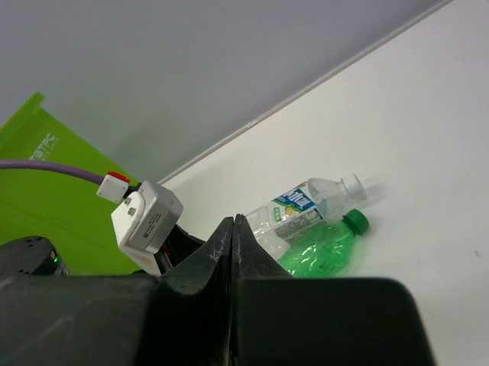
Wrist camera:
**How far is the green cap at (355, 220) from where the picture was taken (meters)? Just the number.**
0.38

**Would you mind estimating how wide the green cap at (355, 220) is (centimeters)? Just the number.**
3

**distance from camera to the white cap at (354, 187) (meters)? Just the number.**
0.39

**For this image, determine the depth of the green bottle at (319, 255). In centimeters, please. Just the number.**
37

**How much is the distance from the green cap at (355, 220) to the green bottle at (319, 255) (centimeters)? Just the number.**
6

